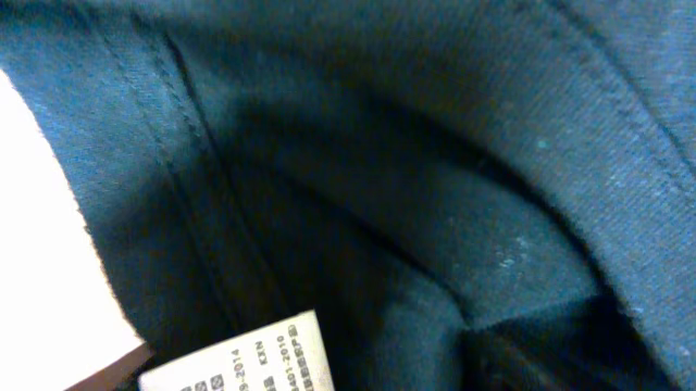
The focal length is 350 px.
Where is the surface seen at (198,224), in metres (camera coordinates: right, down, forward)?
(-0.038, 0.008, 0.091)

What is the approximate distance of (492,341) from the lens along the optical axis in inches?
3.28

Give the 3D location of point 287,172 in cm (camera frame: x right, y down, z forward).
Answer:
(-1.5, -0.6, 9.3)

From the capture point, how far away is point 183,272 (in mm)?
91

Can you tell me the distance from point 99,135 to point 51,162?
1.14 inches

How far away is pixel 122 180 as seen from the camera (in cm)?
9.0

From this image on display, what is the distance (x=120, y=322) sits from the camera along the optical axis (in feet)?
0.35

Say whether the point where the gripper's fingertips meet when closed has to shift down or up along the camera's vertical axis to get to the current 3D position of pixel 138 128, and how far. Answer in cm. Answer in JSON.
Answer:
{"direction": "up", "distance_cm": 5.2}

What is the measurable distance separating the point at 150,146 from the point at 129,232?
2.3 cm

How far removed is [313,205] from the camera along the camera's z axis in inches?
3.61

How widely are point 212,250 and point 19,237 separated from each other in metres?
0.07

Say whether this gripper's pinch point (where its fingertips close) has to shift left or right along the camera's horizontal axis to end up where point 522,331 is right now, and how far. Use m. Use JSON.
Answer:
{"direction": "right", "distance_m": 0.039}

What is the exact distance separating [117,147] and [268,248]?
46 millimetres

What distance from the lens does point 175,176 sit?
9.0 centimetres

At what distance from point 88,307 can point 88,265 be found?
0.044 ft

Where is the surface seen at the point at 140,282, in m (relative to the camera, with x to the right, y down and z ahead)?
(-0.052, 0.023, 0.090)

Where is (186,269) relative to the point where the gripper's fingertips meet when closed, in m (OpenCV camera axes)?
(-0.041, -0.015, -0.004)

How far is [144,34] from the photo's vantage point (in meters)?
0.09

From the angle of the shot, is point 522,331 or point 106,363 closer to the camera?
point 522,331

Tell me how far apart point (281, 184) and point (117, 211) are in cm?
4.2

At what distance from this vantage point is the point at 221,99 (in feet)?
0.31

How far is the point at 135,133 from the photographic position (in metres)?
0.09

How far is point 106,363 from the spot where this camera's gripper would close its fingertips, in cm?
7.8
